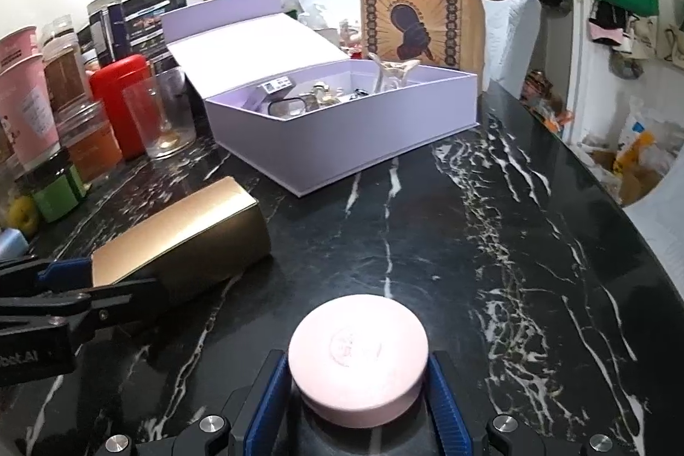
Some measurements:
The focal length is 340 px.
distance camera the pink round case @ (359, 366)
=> 10.7 cm.
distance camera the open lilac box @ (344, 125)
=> 23.0 cm.
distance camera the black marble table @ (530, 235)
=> 18.4 cm.
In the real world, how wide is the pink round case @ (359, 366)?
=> 4.7 cm.
